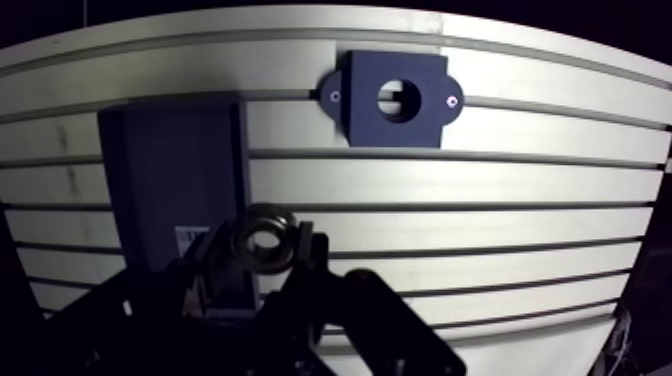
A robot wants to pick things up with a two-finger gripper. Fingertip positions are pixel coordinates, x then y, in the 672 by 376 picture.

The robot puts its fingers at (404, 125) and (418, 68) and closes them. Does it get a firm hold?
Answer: No

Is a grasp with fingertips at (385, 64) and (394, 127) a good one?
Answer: No

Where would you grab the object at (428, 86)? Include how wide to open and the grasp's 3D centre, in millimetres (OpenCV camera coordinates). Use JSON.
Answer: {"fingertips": [[378, 149], [382, 40]], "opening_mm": 90, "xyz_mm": [39, -82, 298]}

